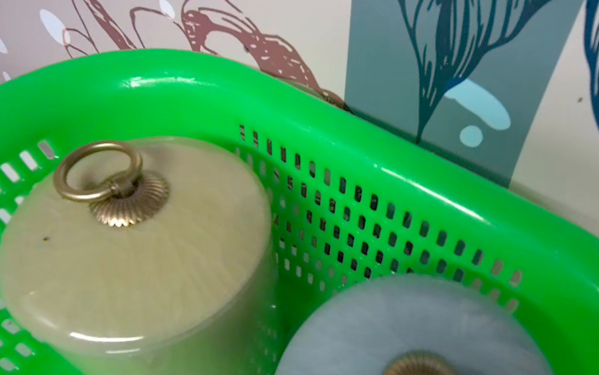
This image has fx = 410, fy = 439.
Depth estimate for the surface at 465,371, please.
9.3 centimeters

depth of the surface at 291,355
11.4 centimeters

So how far away from us is the surface at 549,241 in this picture?
12.3 centimeters

Between the surface at 565,156 and the surface at 373,349, how far is it?
12.0 centimeters

What's the range from the camera to the surface at 373,349?
10.3 centimeters

